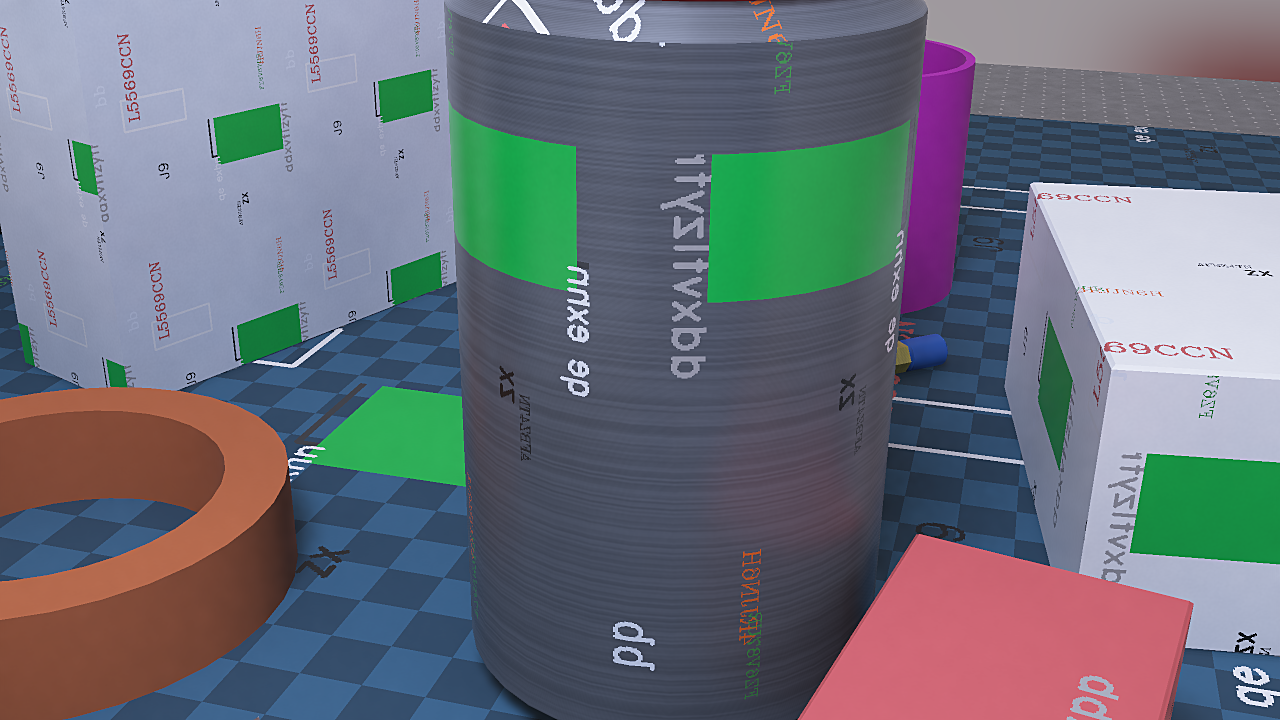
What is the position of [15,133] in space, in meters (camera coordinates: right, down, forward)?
(-0.171, -0.062, 0.378)

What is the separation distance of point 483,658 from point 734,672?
0.178 ft

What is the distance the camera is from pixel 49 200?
0.38 metres

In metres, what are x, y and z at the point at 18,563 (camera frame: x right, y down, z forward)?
(-0.141, 0.046, 0.314)

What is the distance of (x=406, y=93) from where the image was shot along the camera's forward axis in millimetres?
443

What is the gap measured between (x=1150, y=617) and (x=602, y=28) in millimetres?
135

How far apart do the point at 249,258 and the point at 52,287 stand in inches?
2.15

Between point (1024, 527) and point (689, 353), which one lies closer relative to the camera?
point (689, 353)

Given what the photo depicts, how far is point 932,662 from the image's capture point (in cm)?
22.3

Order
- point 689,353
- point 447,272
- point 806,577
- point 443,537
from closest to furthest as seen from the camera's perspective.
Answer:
1. point 689,353
2. point 806,577
3. point 443,537
4. point 447,272

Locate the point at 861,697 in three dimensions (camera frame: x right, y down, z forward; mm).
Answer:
(34, 52, 214)

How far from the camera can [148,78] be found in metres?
0.37

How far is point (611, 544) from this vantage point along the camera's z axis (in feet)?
0.77

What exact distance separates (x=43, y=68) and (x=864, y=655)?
26.5 cm

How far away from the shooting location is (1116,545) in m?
0.28

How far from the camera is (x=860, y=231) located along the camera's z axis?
0.22 metres

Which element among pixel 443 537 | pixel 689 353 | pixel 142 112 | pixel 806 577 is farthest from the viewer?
pixel 142 112

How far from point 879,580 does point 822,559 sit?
2.80 inches

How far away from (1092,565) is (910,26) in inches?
4.92

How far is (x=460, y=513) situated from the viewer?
0.34m

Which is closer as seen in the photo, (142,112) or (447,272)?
(142,112)

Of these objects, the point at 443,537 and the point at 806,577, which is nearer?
the point at 806,577

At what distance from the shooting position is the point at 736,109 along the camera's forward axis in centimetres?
20.4
